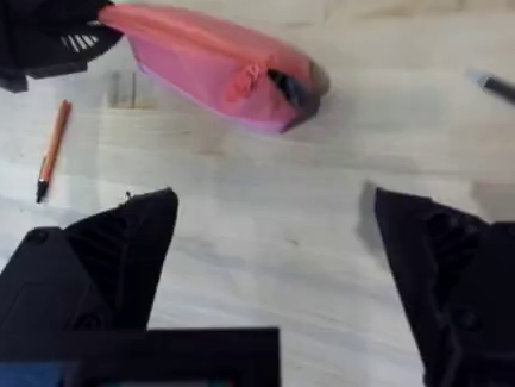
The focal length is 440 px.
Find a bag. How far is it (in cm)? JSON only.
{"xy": [213, 66], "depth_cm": 36.8}
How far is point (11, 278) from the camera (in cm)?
12.1
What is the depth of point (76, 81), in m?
0.576
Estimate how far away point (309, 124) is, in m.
0.410
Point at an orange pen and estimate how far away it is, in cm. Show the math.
Pixel: (51, 148)
Endpoints: (37, 203), (67, 100)
Apparent size = sqrt((67 - 37)^2 + (203 - 100)^2) = 107 px
True size ≈ 14.8 cm
Depth = focal length * true size / apparent size = 440 * 14.8 / 107 = 60.9 cm
